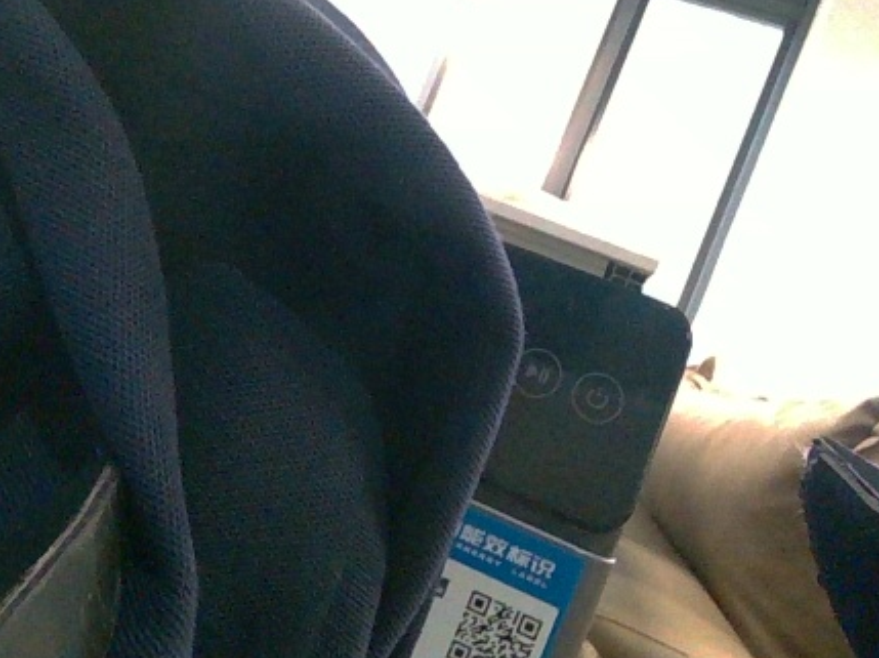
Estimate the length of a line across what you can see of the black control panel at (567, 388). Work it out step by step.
Actual size ≈ 8.8 cm
Endpoints: (523, 514), (605, 280)
Apparent size = √((605 - 523)² + (514 - 280)²) = 248 px
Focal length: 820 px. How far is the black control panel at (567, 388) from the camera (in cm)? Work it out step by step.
Depth = focal length × actual size / apparent size = 820 × 8.8 / 248 = 29.1 cm
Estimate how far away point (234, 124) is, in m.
0.120
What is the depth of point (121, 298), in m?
0.092
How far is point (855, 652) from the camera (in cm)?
9.1
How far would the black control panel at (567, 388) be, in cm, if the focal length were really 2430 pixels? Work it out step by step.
Depth = focal length × actual size / apparent size = 2430 × 8.8 / 248 = 86.2 cm
